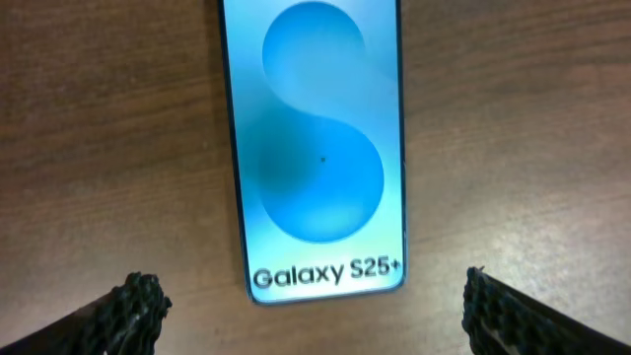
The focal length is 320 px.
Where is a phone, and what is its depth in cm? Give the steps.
Pixel: (314, 93)
Endpoints: (232, 152), (403, 147)
Size in the image = √((403 − 232)² + (152 − 147)²) = 171 px
Real size ≈ 7.6 cm
Distance = focal length × real size ÷ size in the image = 320 × 7.6 ÷ 171 = 14.2 cm
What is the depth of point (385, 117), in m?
0.14
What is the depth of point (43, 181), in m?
0.14
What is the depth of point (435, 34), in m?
0.15
